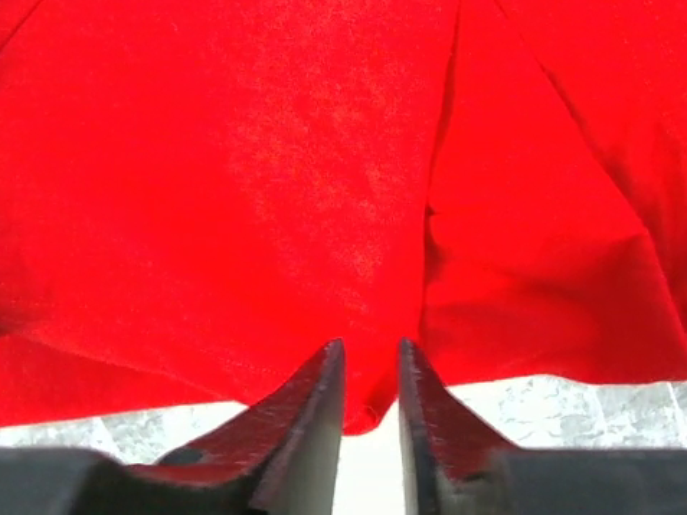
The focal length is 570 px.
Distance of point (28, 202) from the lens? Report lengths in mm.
roughly 189 millimeters
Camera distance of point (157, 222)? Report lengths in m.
roughly 0.183 meters
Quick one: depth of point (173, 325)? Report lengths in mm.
roughly 183 millimeters
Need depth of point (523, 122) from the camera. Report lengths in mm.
roughly 152 millimeters
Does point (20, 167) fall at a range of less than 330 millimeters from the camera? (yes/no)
yes
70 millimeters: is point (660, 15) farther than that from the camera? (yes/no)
yes
